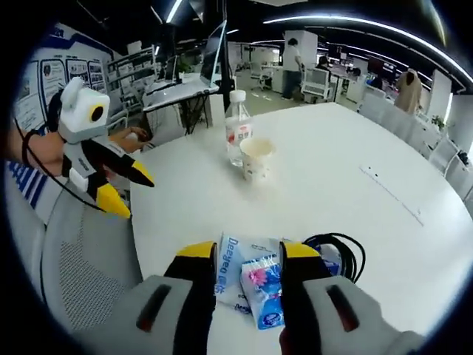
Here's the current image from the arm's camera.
> Quick one: depth of the blue plastic packet at (261,271), in cm?
18.4 centimetres
> how long the paper cup in real life
[cm]
9.0 centimetres
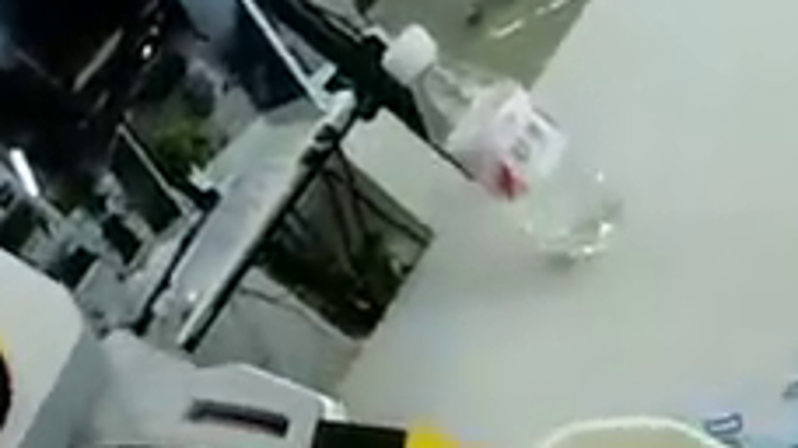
> Quick one: depth of the bottle, in cm?
41.2 centimetres
> how long the bottle in real life
[cm]
17.6 centimetres
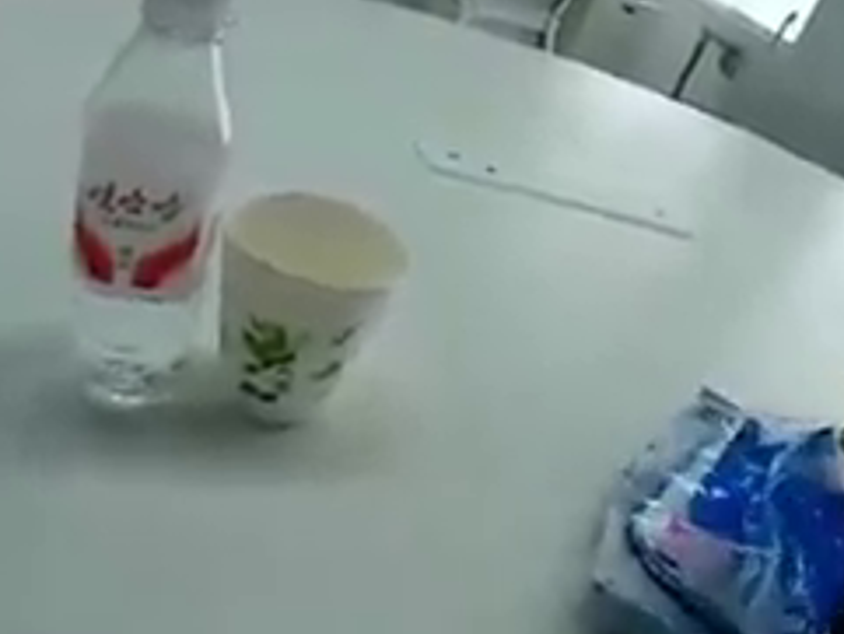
> Quick one: depth of the blue plastic packet, in cm?
31.4 centimetres
